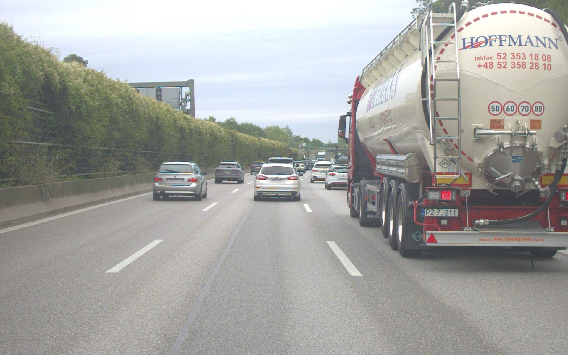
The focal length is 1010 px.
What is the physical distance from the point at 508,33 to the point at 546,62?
23.8 inches

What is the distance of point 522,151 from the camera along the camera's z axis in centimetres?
1286

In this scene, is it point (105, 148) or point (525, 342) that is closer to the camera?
point (525, 342)

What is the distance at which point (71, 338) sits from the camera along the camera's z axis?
8662mm

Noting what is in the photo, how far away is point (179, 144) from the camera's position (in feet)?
201

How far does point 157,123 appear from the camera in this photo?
52.0m

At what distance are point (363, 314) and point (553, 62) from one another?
4647mm

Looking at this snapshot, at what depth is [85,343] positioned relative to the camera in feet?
27.5

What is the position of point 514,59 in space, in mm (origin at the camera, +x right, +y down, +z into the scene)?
(2937, -1440, 12784)

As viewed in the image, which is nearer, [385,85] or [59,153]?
[385,85]

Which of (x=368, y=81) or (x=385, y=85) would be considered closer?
(x=385, y=85)

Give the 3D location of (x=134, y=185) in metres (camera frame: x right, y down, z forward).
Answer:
(-6.16, 0.47, 42.31)

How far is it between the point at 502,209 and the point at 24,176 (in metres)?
13.5

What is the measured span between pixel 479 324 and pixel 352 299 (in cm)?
201

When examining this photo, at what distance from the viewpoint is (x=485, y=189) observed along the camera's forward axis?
13.3 m

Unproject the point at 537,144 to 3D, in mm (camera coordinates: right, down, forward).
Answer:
(3207, -369, 12746)

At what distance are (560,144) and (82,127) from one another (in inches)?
957

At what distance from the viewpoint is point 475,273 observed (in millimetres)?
13790

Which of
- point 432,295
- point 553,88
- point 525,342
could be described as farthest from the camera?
point 553,88

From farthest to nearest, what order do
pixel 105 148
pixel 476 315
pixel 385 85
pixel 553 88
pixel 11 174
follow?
1. pixel 105 148
2. pixel 11 174
3. pixel 385 85
4. pixel 553 88
5. pixel 476 315

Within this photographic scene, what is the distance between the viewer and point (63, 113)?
3180 centimetres

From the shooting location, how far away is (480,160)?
12743 millimetres

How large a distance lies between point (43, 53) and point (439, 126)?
1872 cm
